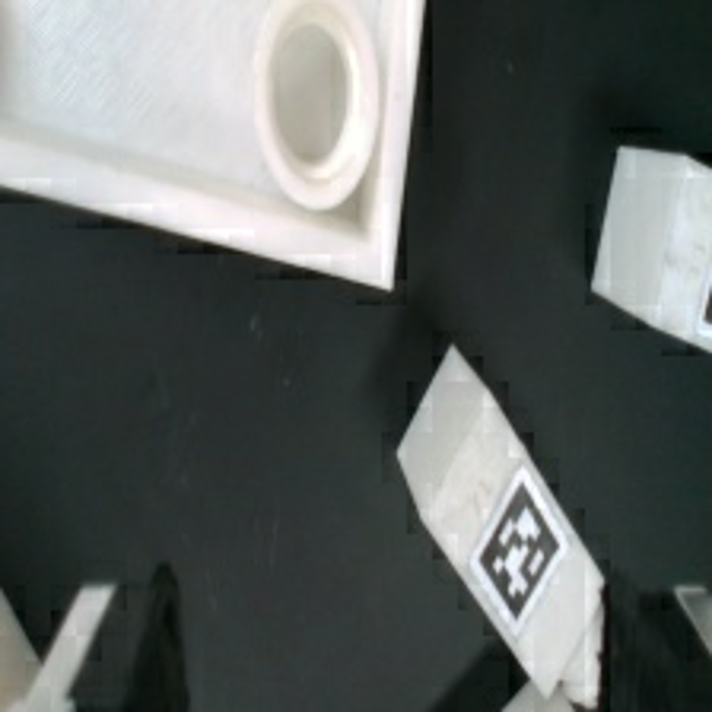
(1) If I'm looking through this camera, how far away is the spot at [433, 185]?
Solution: 0.169 m
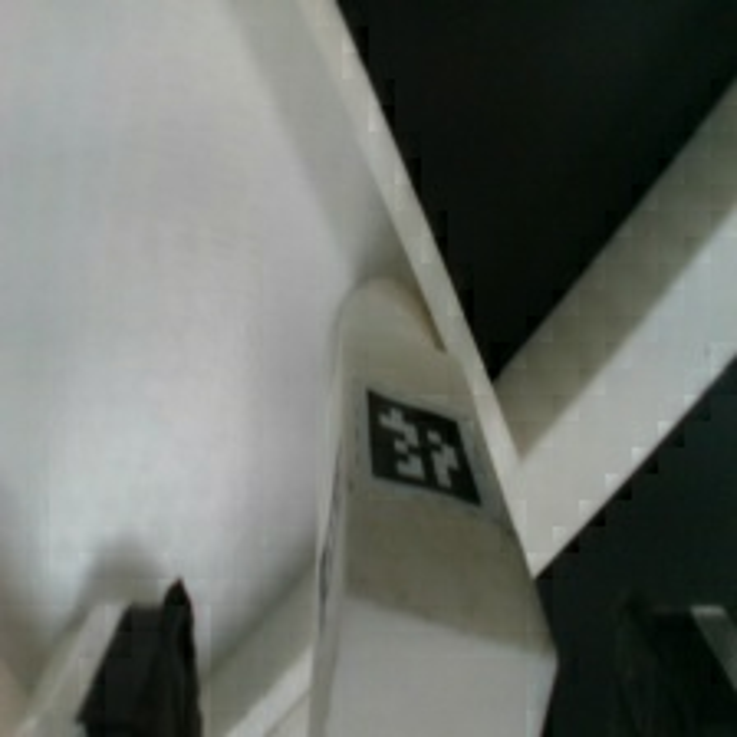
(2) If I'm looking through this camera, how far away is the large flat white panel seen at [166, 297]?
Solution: 0.152 m
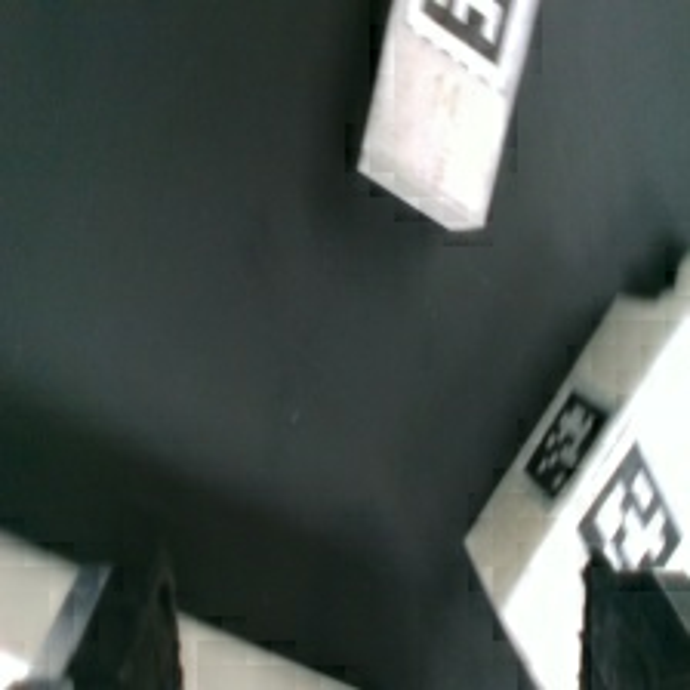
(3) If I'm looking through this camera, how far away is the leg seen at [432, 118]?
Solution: 0.113 m
